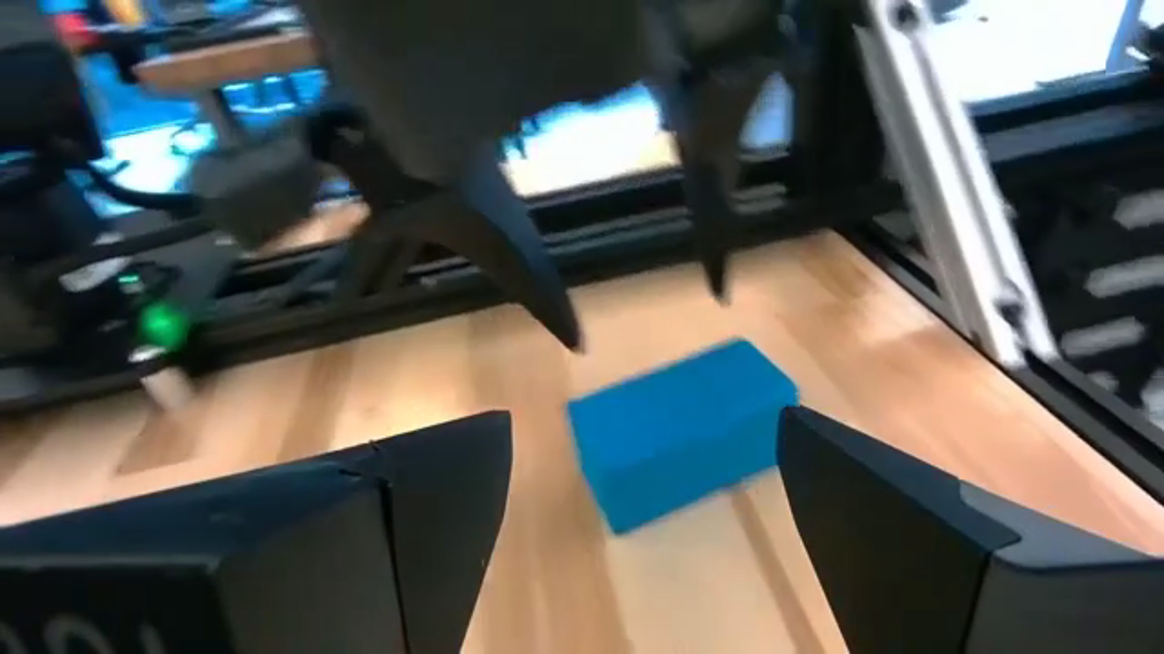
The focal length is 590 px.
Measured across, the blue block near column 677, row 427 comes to 36 millimeters.
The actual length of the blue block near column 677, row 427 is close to 59 millimeters.
